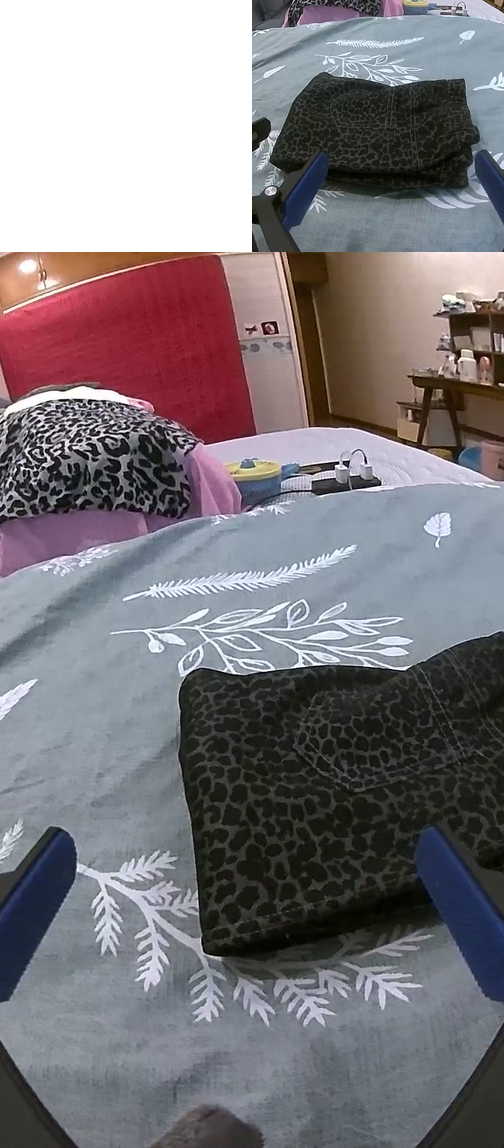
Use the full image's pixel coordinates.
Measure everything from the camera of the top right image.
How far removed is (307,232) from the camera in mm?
196

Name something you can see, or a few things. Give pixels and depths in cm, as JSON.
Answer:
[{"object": "pants", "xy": [378, 126], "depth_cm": 26.5}]

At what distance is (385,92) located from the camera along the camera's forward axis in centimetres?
30.1

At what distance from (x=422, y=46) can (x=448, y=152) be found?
0.366 m

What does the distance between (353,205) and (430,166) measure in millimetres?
111

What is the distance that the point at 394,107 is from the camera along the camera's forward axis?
0.285 meters

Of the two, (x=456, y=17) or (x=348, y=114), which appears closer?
(x=348, y=114)

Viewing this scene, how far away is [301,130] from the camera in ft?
0.858

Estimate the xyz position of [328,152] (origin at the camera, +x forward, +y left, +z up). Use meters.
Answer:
(0.239, 0.067, -0.037)

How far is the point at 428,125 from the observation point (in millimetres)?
251

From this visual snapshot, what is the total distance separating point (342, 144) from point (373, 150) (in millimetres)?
44

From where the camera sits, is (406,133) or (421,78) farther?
(421,78)

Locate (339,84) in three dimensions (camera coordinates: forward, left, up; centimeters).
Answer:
(33.3, 7.3, 7.7)

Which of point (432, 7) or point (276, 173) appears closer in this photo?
point (276, 173)

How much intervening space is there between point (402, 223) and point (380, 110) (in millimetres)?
167

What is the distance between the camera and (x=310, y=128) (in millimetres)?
265

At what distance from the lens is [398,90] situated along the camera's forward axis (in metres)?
0.303

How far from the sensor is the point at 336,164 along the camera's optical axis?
0.742ft
